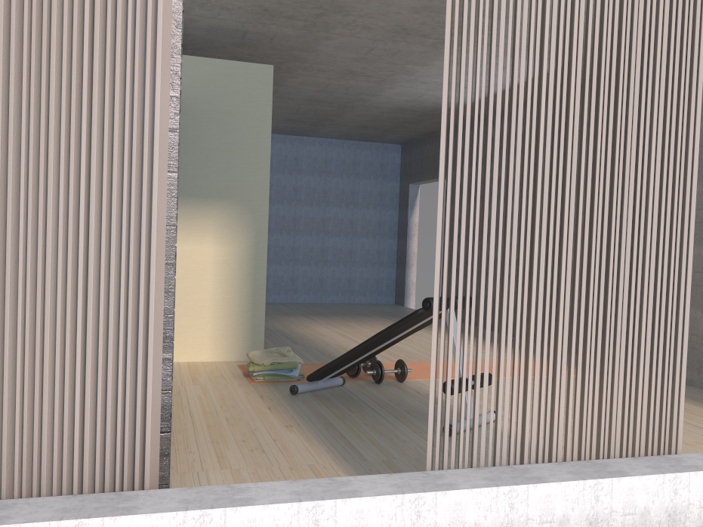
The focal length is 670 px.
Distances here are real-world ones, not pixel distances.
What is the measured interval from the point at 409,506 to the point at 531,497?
0.44m

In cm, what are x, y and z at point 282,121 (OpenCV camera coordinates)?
(-101, -207, 975)

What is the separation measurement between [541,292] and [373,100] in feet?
19.8

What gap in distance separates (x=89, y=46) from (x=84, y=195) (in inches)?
17.3

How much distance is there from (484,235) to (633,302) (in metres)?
0.69

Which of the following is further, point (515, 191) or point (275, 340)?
point (275, 340)

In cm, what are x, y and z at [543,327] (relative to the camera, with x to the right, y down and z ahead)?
(72, 24, 251)

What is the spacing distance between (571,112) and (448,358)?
1003 mm

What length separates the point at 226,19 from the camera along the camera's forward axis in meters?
5.29

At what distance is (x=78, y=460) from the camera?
201 centimetres

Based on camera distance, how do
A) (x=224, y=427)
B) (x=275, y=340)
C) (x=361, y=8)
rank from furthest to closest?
(x=275, y=340), (x=361, y=8), (x=224, y=427)

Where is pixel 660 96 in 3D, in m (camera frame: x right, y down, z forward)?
(1.18, -0.64, 2.58)

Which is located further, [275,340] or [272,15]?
[275,340]

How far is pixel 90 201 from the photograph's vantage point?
199cm

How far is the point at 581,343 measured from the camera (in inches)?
99.0

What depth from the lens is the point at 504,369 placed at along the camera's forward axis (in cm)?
576

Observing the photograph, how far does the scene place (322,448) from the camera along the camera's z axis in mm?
3382

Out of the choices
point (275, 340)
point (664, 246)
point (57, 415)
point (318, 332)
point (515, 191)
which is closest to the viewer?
point (57, 415)

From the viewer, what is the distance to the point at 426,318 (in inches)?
159

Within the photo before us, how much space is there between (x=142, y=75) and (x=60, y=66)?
23 centimetres

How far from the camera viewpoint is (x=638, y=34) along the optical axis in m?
2.54

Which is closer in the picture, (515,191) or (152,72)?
(152,72)

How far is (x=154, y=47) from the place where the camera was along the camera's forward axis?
2.05 meters
